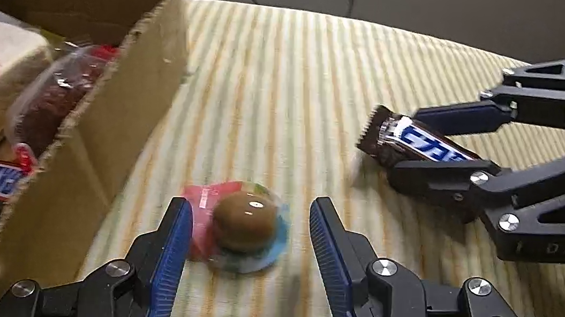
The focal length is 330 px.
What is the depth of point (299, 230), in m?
0.136
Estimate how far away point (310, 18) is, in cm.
24.6
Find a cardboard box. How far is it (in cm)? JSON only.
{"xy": [50, 220], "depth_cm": 8.3}
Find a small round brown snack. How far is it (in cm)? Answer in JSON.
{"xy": [244, 218], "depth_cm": 11.9}
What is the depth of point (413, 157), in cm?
14.5
